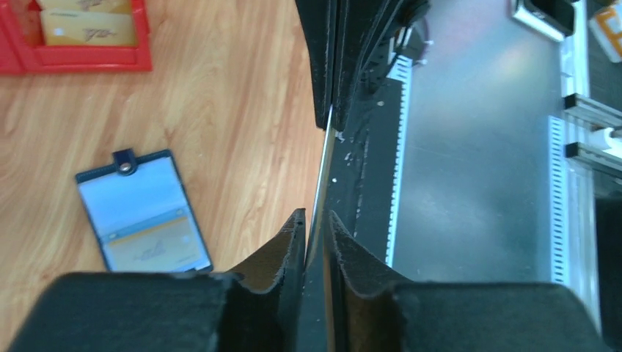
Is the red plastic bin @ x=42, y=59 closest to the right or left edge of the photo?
left
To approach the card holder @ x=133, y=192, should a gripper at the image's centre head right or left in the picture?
left
